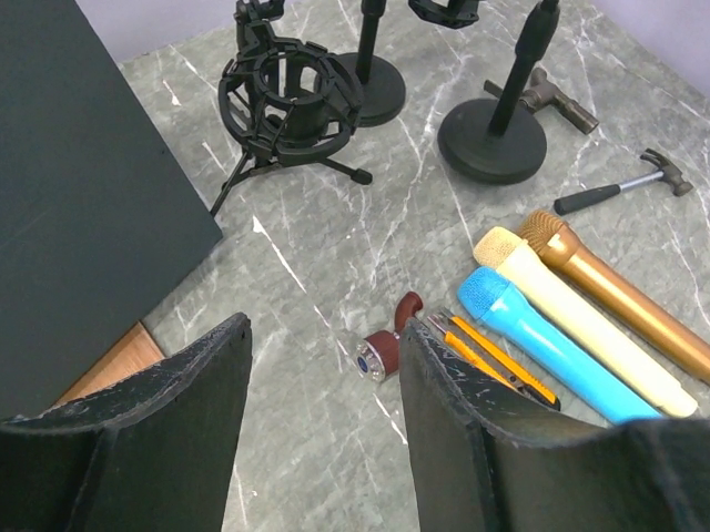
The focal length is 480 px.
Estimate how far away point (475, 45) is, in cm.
63.2
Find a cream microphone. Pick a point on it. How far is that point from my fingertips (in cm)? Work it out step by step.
Where the fingertips would meet: at (325, 325), depth ≈ 14.9 cm
Cream microphone: at (504, 252), depth ≈ 44.1 cm
Ahead = object depth − fingertip depth = 44.1 − 14.9 = 29.2 cm
Right of the fingertips ≈ 15.3 cm
Down from the fingertips ≈ -3.3 cm
Distance = √(ahead² + right² + down²) = √(29.2² + 15.3² + (-3.3)²) = 33.1 cm
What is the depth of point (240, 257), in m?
0.465
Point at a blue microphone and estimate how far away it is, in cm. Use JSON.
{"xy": [492, 298], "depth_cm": 42.1}
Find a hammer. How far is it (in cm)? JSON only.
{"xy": [586, 198], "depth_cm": 51.9}
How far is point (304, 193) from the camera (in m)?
0.505
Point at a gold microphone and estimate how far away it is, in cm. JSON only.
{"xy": [559, 248], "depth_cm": 45.3}
